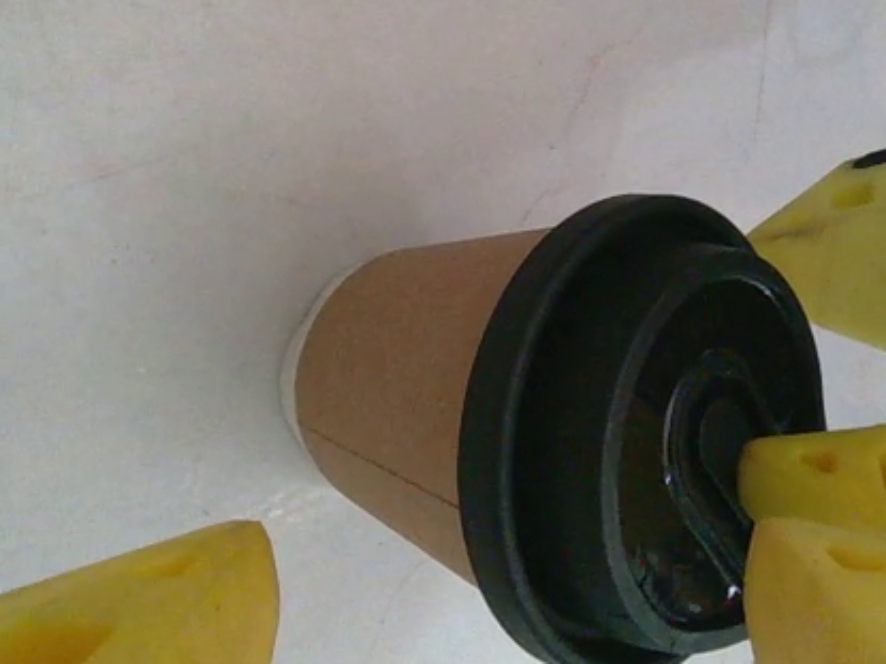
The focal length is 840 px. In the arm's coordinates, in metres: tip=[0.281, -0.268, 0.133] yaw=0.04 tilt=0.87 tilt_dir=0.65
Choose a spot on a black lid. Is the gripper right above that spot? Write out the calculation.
Black lid: at (645, 346)
Where the gripper would land: (130, 422)
Offset right in the picture: about 0.040 m
Offset up in the picture: about 0.020 m
Picture right, in the arm's axes = (cos(yaw), sin(yaw)) = (cos(0.04), sin(0.04)) = (0.999, 0.040)
Picture up, in the arm's axes = (-sin(yaw), cos(yaw)) = (-0.040, 0.999)
Move = offset right * picture right + offset up * picture up = 0.040 * (0.999, 0.040) + 0.020 * (-0.040, 0.999) = (0.039, 0.022) m
Goal = tip + move = (0.281, -0.268) + (0.039, 0.022) = (0.320, -0.246) m
Distance to move = sqrt(0.039^2 + 0.022^2) = 0.045 m
Lined up (within 0.02 m)? 0.045 >= 0.02, so no
